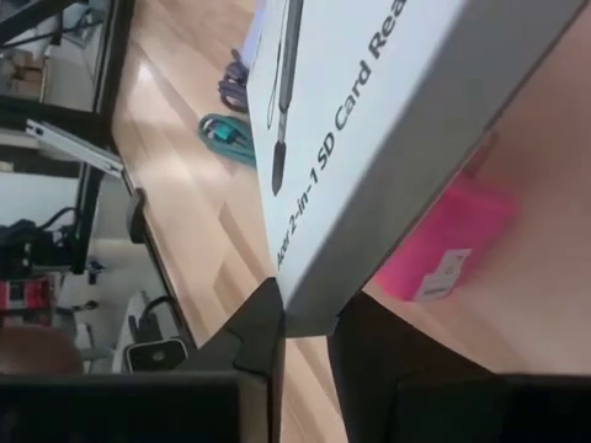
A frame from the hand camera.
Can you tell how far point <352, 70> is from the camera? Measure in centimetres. about 6.7 cm
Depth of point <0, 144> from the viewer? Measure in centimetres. about 407.5 cm
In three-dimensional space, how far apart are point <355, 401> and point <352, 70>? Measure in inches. about 2.5 in
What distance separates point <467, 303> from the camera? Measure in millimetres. about 136 mm
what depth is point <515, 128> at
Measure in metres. about 0.127 m
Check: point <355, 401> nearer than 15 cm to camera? yes
